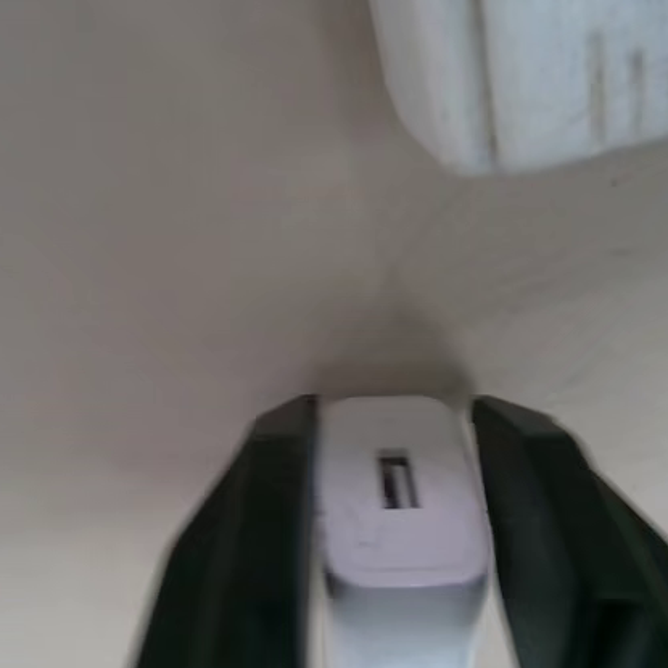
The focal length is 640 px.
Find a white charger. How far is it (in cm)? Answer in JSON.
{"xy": [403, 519], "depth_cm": 9.0}
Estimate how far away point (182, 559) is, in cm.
7.3
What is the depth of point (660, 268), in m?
0.099
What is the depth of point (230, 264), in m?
0.097
